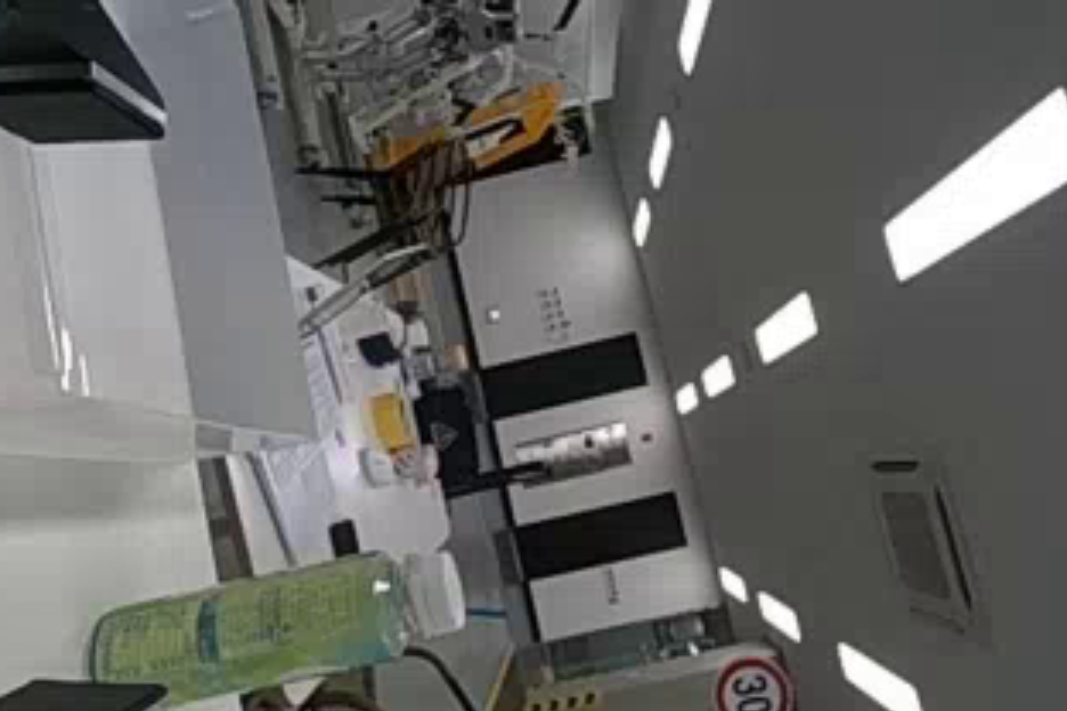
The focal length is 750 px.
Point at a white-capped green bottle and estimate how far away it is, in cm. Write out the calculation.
Position in the image: (268, 630)
Edges: (94, 666), (459, 591)
Size in the image = sqrt((459 - 94)**2 + (666 - 591)**2) = 373 px
Physical size ~ 17.8 cm
Distance from the camera = focal length * physical size / size in the image = 750 * 17.8 / 373 = 35.8 cm
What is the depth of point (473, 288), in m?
7.30
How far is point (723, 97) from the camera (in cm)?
467.0
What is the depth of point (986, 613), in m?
2.92
